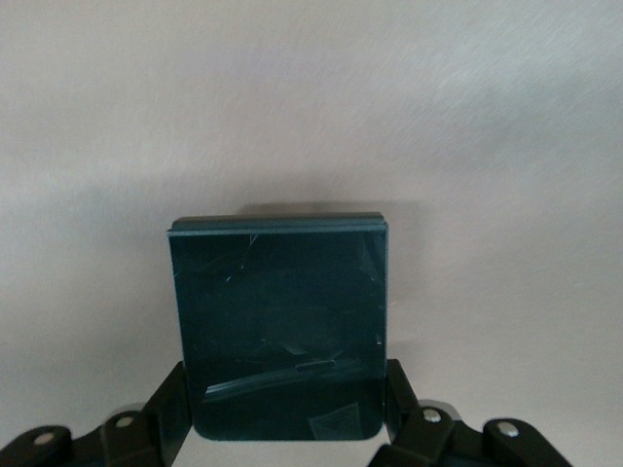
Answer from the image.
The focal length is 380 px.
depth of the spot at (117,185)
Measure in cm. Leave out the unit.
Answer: 15.7
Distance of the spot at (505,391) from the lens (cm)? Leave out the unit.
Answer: 16.9
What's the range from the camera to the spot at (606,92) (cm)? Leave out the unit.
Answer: 13.7
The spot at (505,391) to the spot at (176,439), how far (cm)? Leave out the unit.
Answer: 14.0
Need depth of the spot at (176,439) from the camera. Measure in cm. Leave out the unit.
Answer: 13.0
